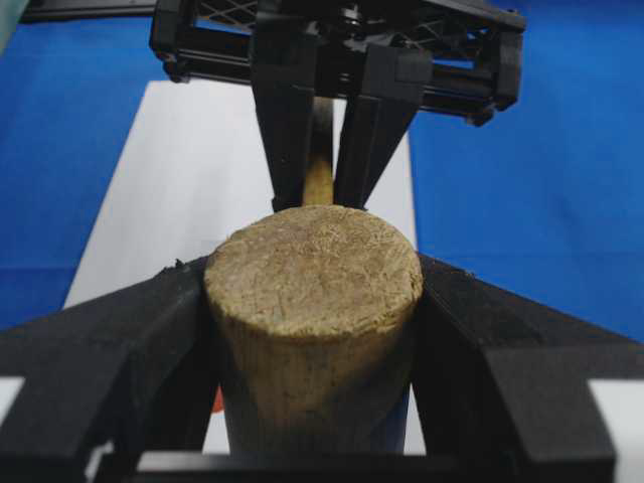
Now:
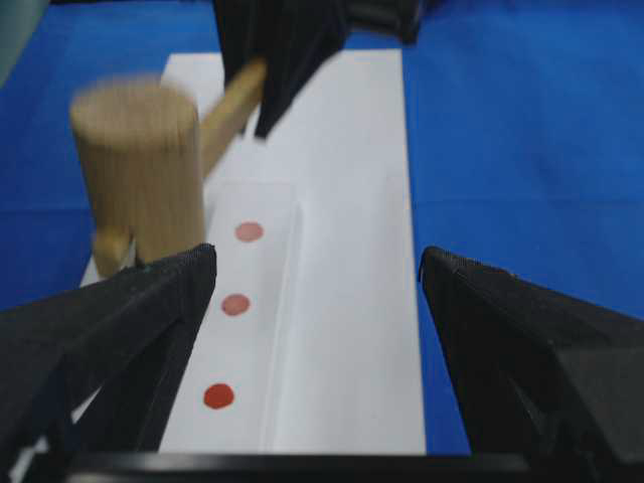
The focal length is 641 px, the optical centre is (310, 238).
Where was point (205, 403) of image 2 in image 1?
out of view
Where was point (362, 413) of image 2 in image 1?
out of view
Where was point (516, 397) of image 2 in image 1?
on the gripper
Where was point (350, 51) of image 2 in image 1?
hidden
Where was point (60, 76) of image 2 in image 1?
[27, 108]
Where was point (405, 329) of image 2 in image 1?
hidden
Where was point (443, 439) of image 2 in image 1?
out of view
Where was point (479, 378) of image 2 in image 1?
on the gripper
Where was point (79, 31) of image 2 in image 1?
[50, 55]
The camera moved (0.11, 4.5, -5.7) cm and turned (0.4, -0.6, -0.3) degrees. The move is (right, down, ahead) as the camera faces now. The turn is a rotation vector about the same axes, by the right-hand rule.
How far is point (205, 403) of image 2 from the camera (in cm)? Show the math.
Same point in image 1: out of view, so can't triangulate
Depth ≈ 34.0 cm
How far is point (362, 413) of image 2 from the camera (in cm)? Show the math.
Same point in image 1: out of view, so can't triangulate
Depth ≈ 35.0 cm
